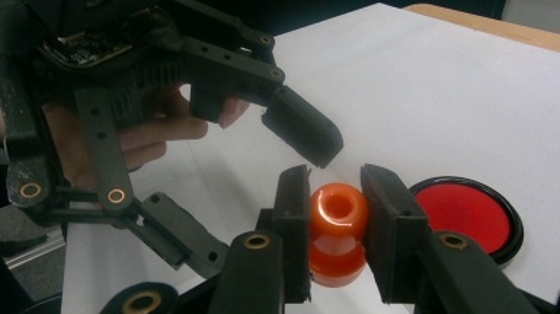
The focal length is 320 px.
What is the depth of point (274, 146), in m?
0.285
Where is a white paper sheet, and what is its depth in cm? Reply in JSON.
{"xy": [453, 101], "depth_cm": 30.0}
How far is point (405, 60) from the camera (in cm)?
37.5
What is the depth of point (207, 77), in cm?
14.4
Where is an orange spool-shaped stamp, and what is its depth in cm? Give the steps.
Location: (339, 205)
Endpoints: (339, 183), (339, 285)
Apparent size = 285 - 183 = 102 px
Physical size ≈ 3.2 cm
Depth = focal length · physical size / apparent size = 320 · 3.2 / 102 = 10.0 cm
